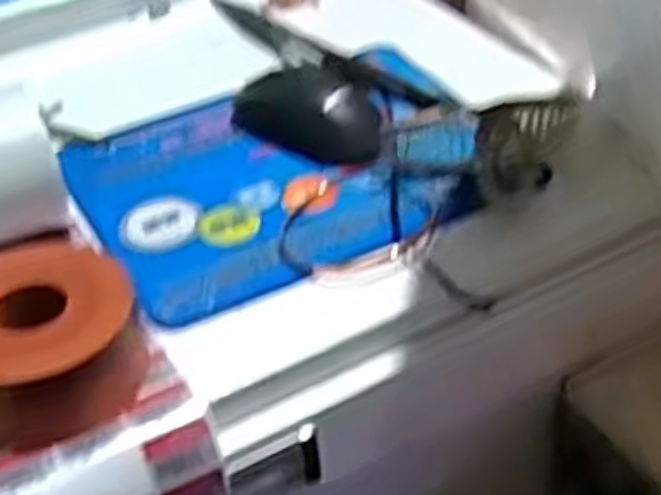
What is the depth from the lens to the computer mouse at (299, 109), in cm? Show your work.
Edge pixels: (237, 94), (383, 152)
Actual size parallel to the image plane ≈ 10.0 cm
Size in pixels = √((383 − 237)² + (152 − 94)²) = 157 px
Focal length ≈ 1030 px
Distance = focal length × actual size ÷ size in pixels = 1030 × 10.0 ÷ 157 = 65.6 cm
